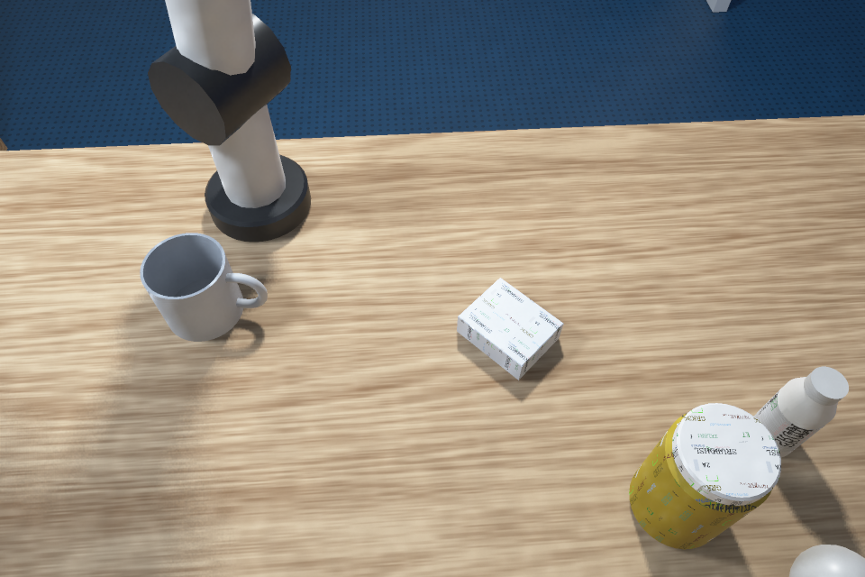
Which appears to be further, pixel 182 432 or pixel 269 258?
pixel 269 258

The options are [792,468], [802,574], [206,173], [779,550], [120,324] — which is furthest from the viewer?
[206,173]

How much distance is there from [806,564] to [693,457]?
0.492ft

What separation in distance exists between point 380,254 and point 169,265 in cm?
23.0

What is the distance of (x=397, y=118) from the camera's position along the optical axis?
1.845 meters

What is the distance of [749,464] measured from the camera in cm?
47.7

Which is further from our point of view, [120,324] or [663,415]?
[120,324]

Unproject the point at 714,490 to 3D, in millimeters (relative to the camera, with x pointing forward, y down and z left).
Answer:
(466, 146, -203)

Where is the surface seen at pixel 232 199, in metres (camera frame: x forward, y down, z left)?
(0.752, -0.103, 0.233)

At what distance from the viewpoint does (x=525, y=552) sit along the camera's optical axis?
57.0 centimetres

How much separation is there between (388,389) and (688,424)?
0.291m

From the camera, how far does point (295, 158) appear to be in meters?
0.850

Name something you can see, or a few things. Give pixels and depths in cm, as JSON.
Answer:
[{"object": "jar", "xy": [705, 475], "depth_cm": 47.2}, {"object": "bottle", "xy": [803, 407], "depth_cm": 55.4}]

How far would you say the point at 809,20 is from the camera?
2135 millimetres

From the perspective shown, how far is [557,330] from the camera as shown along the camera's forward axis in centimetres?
66.6

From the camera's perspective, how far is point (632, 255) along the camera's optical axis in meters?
0.760

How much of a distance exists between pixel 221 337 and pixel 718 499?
19.62 inches

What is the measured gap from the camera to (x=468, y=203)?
0.806 metres
